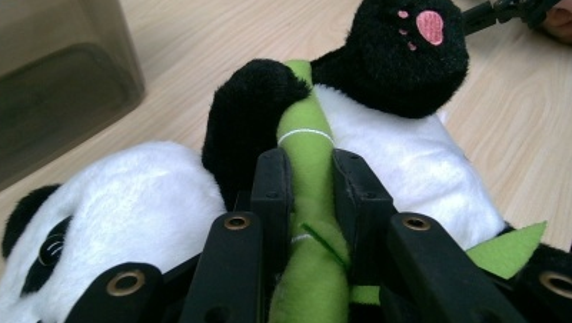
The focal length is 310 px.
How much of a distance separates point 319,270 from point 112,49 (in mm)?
221

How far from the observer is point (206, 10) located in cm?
34.8

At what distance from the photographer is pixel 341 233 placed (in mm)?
78

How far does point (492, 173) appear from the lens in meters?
0.242

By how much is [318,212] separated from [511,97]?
0.297 meters

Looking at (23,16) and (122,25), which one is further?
(122,25)

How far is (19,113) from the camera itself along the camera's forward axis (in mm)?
192

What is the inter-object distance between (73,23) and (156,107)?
0.093 meters

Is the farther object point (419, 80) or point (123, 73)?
point (123, 73)

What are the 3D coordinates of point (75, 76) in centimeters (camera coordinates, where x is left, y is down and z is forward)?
(14.2, -5.7, 20.4)

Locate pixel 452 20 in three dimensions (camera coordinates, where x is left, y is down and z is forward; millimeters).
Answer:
(-61, -51, 113)

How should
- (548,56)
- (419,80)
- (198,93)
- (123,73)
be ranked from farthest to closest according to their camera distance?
(548,56), (198,93), (123,73), (419,80)

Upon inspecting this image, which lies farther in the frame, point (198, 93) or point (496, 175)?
point (198, 93)

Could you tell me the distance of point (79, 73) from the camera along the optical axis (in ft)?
0.674

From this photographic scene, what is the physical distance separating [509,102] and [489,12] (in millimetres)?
88

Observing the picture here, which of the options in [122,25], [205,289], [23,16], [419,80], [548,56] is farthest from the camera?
[548,56]

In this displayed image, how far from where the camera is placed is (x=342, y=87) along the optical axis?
11.4 cm

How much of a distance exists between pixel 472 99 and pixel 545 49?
13.0 centimetres

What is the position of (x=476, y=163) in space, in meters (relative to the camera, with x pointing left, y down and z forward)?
(-0.151, 0.002, 0.247)

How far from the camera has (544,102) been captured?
28.7 centimetres

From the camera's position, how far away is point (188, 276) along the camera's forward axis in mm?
64

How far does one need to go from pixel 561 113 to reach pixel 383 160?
0.287 metres

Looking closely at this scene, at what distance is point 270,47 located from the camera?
316mm
